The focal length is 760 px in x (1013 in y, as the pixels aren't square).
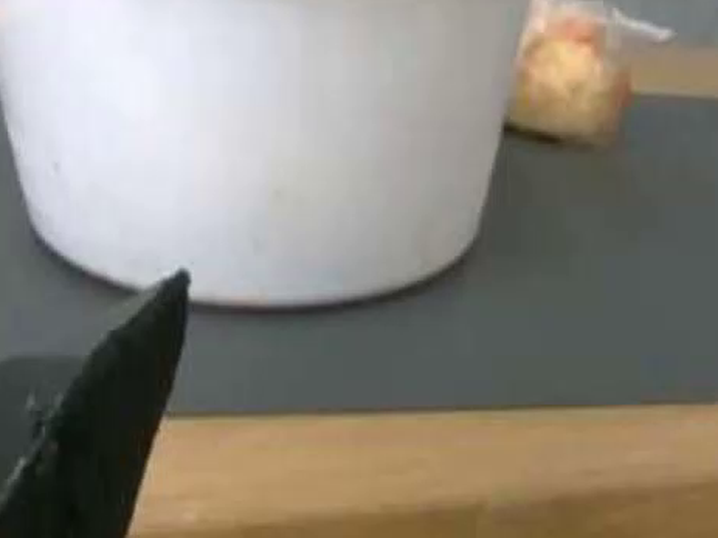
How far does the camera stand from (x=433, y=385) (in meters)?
0.241

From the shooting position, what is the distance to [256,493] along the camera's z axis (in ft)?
0.656

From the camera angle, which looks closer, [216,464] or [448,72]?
[216,464]

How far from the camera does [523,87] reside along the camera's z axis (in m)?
0.456

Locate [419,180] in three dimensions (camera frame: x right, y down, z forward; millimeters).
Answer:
(22, -23, 267)

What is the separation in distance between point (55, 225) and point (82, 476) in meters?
0.190

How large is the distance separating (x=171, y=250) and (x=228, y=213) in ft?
0.075

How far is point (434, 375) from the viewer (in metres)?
0.246

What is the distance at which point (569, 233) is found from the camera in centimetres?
34.8

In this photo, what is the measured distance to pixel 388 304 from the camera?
280mm

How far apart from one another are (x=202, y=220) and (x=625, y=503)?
14.7 cm

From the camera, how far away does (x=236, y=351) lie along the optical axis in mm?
249

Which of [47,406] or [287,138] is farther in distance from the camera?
[287,138]

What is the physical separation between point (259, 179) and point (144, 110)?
3.7cm

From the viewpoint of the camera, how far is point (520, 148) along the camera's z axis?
1.483ft

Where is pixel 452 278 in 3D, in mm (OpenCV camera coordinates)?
(38, 3, 303)

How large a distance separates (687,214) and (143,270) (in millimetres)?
274

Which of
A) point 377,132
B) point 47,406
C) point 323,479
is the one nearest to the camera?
point 47,406

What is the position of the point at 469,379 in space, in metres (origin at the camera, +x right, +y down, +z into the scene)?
(0.037, 0.027, 0.245)

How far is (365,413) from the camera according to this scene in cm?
22.8

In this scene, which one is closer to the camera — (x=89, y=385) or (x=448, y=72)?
(x=89, y=385)

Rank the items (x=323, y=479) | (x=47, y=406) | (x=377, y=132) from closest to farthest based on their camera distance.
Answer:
(x=47, y=406) → (x=323, y=479) → (x=377, y=132)

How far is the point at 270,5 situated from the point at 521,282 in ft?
0.449
